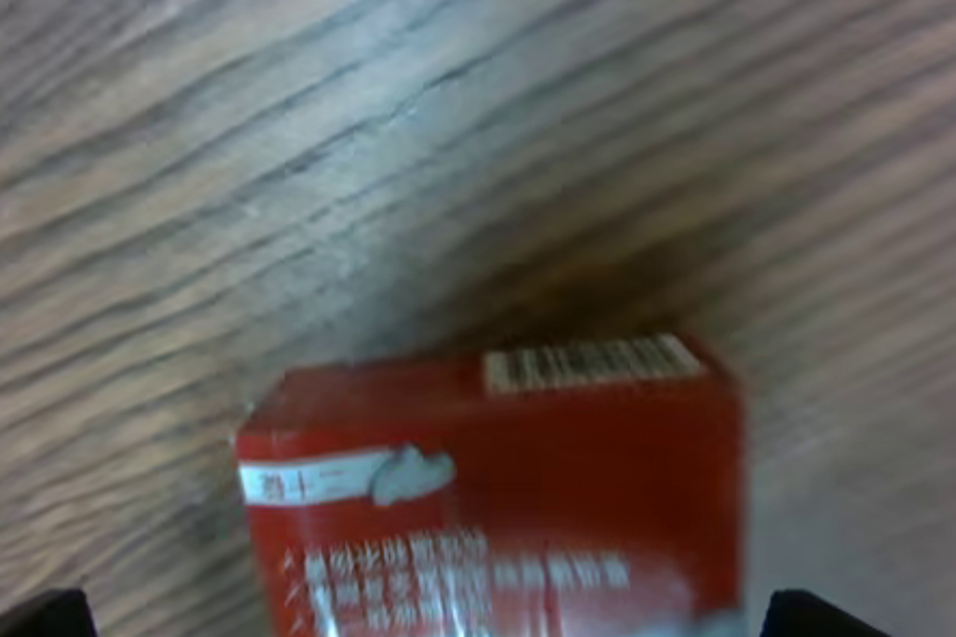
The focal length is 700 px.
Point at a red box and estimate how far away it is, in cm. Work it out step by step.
Position in the image: (493, 493)
Edges: (258, 553), (740, 549)
Apparent size = √((740 - 258)² + (553 - 549)²) = 482 px
Physical size ≈ 6.8 cm
Distance = focal length × physical size / apparent size = 700 × 6.8 / 482 = 9.9 cm
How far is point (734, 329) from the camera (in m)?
0.117
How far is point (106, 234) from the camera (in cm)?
12.2
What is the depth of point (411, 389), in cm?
10.8
